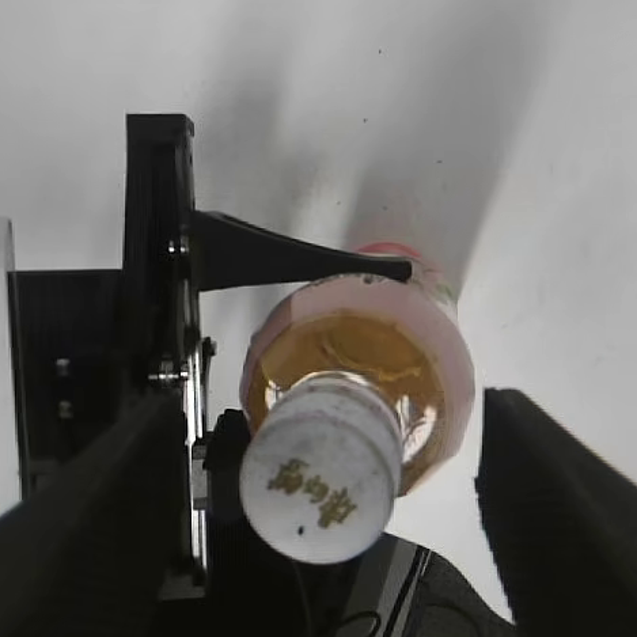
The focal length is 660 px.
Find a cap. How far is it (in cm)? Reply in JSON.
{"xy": [319, 467], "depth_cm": 11.7}
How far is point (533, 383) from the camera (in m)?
0.333
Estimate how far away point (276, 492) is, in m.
0.119
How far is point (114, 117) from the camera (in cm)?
34.2
